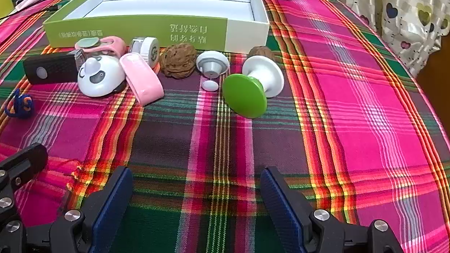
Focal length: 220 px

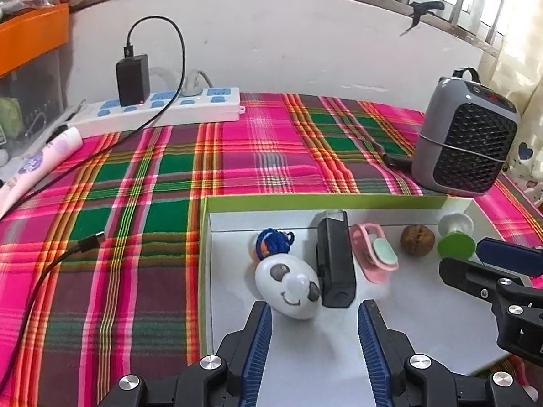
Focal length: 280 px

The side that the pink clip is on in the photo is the right.
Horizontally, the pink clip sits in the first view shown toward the left.
